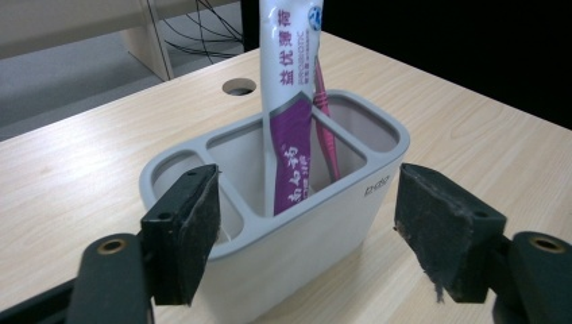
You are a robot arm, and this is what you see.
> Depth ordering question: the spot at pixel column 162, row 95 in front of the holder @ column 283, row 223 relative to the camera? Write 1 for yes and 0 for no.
0
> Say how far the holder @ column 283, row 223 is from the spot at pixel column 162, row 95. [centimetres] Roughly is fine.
35 cm
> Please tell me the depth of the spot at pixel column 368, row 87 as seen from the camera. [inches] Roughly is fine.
17 in
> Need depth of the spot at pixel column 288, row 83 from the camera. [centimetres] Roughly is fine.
16 cm
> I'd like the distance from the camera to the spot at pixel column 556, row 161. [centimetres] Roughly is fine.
33 cm
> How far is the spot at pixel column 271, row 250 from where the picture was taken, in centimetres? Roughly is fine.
14 cm
